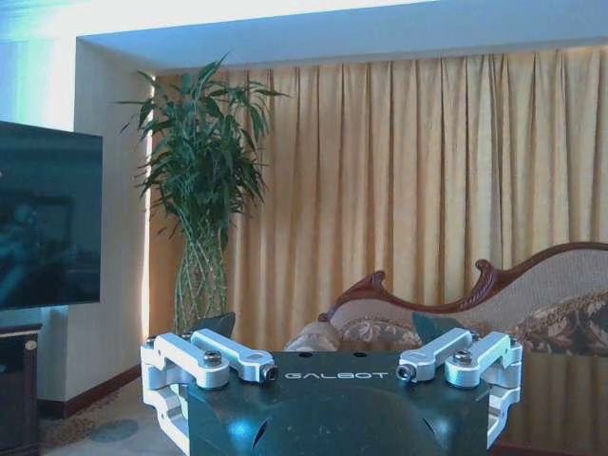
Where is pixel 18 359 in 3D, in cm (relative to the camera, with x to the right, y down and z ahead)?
(-136.7, 60.3, 176.2)

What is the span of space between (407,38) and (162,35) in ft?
4.807

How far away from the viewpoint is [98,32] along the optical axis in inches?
86.41

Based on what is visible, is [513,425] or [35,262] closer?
[513,425]

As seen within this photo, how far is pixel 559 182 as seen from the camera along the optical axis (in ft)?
7.996

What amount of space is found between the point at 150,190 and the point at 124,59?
93.0 centimetres

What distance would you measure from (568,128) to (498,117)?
0.453 m

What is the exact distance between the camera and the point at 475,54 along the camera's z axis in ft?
8.316

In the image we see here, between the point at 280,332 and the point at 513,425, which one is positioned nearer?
the point at 513,425

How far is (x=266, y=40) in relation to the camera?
7.486 feet

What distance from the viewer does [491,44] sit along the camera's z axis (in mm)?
2320

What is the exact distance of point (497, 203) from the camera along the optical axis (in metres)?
2.501

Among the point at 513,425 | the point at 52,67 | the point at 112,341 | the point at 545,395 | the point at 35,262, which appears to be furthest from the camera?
the point at 112,341

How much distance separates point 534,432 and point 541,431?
13 mm

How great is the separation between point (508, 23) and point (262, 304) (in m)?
2.338

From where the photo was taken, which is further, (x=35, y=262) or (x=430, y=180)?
(x=430, y=180)

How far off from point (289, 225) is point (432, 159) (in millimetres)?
1114

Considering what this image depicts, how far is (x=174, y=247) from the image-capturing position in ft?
9.532

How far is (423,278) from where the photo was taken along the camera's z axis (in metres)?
2.585

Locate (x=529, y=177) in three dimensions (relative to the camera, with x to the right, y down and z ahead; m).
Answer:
(1.511, -0.377, 2.510)

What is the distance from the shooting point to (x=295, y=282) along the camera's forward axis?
9.122 feet

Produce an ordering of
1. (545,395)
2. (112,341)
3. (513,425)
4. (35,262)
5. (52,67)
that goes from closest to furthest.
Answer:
(513,425) → (545,395) → (35,262) → (52,67) → (112,341)

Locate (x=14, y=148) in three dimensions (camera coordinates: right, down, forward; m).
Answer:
(-1.471, -0.426, 1.871)
